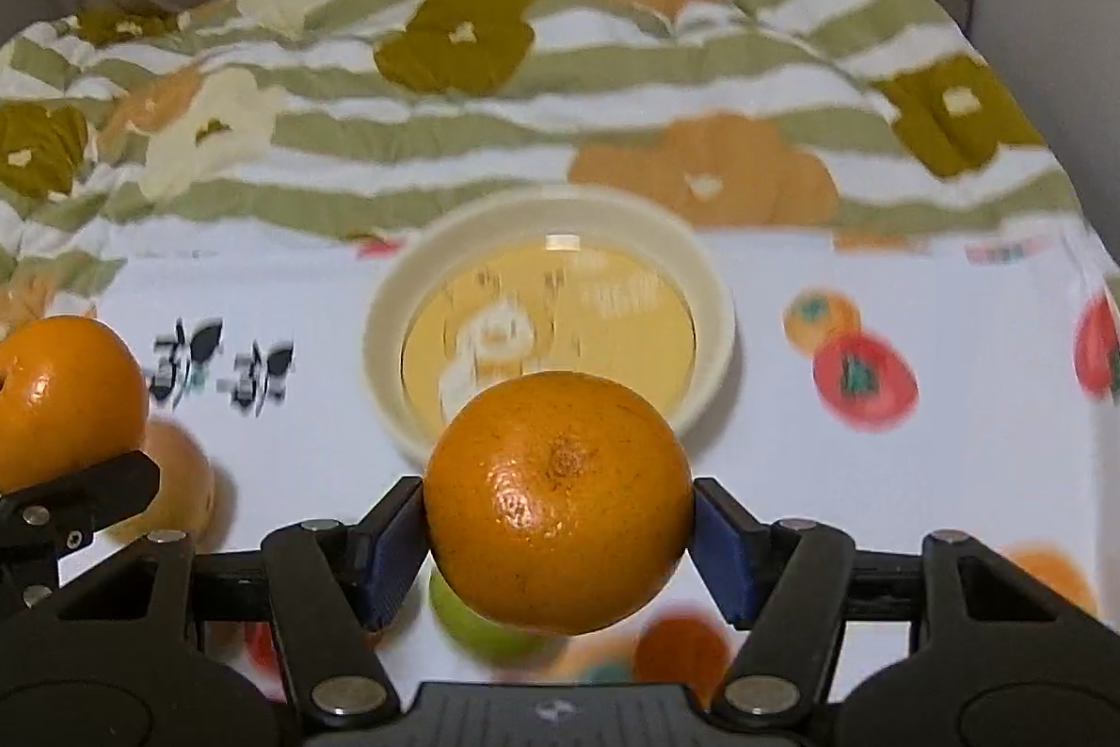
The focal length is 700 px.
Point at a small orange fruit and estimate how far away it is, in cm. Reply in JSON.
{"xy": [554, 487], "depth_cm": 11.7}
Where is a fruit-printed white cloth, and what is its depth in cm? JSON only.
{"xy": [1004, 423], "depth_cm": 31.6}
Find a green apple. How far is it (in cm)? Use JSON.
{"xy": [507, 649], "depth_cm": 25.8}
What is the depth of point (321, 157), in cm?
85.4
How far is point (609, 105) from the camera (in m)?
0.816
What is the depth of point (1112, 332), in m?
0.302
